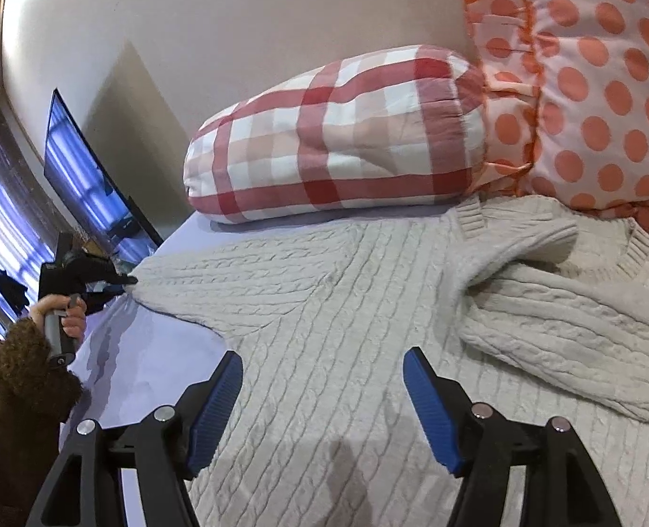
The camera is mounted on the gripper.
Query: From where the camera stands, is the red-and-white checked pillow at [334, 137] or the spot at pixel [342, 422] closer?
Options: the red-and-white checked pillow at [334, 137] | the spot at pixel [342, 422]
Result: the spot at pixel [342, 422]
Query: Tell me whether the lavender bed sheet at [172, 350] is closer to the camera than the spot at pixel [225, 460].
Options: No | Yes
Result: No
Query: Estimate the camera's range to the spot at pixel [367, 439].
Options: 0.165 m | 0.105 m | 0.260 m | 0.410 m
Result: 0.165 m
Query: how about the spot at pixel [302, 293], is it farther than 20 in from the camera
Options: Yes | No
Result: No
